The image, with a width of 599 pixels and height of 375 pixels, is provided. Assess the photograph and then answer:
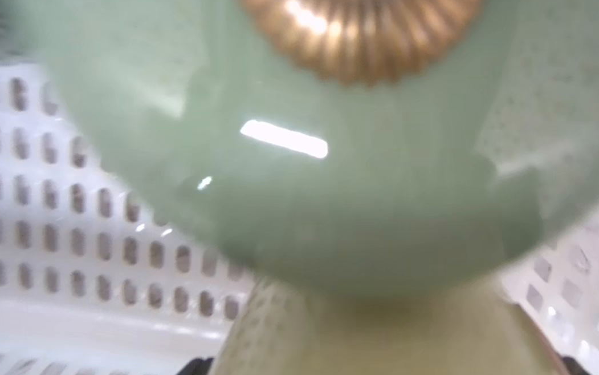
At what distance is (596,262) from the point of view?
3.63 inches

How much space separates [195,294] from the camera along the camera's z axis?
160 mm

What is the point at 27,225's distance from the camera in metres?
0.164

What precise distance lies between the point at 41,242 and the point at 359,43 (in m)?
0.167

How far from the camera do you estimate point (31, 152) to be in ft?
0.507

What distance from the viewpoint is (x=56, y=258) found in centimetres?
16.6

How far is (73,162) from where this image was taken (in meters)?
0.153

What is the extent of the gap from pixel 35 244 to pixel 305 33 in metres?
0.165

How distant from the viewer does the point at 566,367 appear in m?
0.079

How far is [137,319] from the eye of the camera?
167 millimetres

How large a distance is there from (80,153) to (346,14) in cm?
14.5

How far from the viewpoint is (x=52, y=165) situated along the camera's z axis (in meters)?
0.155

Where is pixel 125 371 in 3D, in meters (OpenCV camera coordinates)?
(-0.058, 0.060, 0.158)

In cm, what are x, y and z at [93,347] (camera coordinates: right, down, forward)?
(-7.2, 5.4, 16.6)

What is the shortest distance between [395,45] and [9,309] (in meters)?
0.191

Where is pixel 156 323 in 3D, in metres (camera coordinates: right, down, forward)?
(-0.051, 0.048, 0.166)
